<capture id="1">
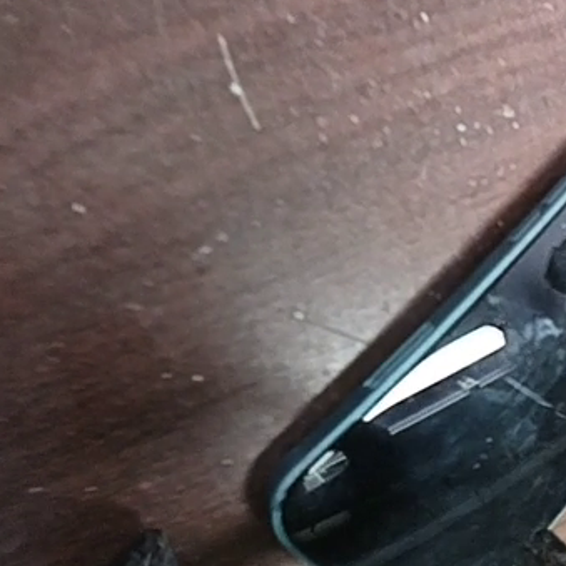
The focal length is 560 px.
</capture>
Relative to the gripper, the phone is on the right.
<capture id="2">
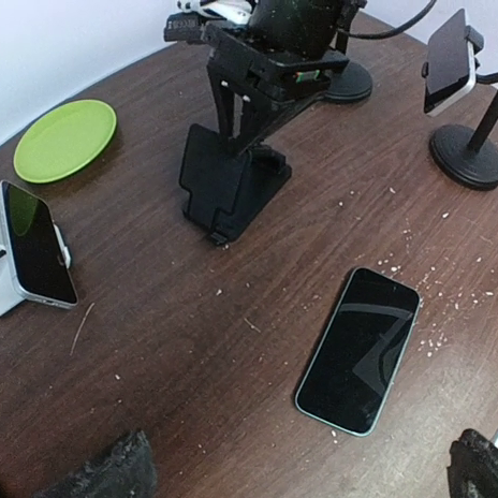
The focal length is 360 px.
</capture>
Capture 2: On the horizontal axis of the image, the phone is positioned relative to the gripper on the right.
